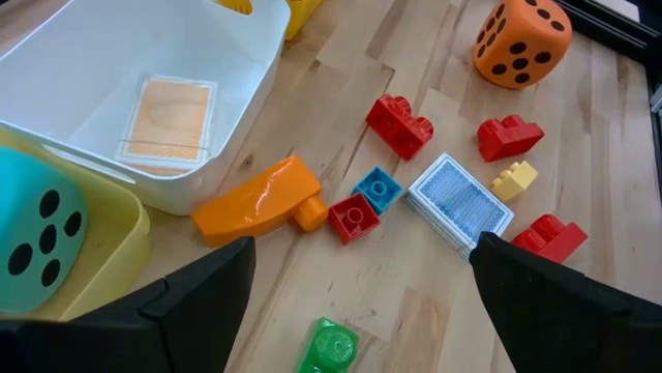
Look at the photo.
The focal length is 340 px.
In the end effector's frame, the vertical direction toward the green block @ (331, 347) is down.
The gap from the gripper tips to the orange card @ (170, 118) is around 23 centimeters.
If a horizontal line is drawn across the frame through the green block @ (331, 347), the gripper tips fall above it.
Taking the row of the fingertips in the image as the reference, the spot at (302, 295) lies below it.
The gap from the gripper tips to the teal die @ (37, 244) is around 20 centimeters.
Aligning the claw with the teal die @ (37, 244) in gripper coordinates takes 18 centimeters to the left and 4 centimeters down.
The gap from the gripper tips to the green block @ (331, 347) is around 14 centimeters.
